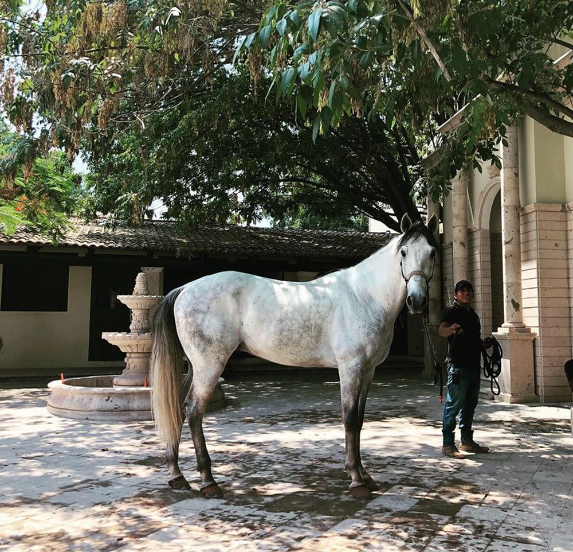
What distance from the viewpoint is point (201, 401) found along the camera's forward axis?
4.14 meters

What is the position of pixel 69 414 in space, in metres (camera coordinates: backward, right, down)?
(-7.33, -3.09, 1.97)

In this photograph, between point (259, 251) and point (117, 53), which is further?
point (259, 251)

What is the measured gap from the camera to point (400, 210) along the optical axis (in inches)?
546

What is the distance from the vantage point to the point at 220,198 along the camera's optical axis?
12375mm

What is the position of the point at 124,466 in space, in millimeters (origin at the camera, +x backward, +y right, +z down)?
(-4754, -1494, 1753)

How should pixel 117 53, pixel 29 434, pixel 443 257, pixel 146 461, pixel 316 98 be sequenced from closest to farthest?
pixel 316 98 → pixel 146 461 → pixel 29 434 → pixel 117 53 → pixel 443 257

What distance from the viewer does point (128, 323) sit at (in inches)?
572

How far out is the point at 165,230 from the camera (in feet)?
50.6

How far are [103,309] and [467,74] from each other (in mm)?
12764

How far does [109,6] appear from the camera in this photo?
6.40 m

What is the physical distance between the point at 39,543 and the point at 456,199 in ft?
34.2

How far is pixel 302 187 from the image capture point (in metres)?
15.1

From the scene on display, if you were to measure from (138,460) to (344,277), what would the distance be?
2.68 m

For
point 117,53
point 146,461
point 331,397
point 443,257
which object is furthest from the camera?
point 443,257

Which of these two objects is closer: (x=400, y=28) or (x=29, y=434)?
(x=400, y=28)

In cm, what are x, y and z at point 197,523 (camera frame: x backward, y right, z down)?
(-332, -58, 160)

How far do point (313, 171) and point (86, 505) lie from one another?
34.8 ft

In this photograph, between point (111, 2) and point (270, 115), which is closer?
point (111, 2)

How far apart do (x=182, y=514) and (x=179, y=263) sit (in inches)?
427

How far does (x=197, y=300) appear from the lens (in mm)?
4246

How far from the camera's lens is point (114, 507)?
3623mm

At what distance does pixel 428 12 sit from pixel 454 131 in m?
5.42
